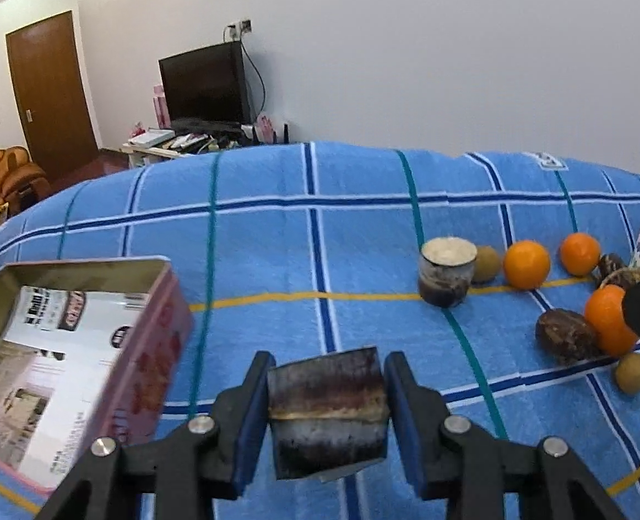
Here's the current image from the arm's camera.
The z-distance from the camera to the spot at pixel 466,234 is 24.6 centimeters.
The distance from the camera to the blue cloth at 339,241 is 24.9 centimeters.
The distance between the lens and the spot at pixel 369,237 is 24.9 centimeters.
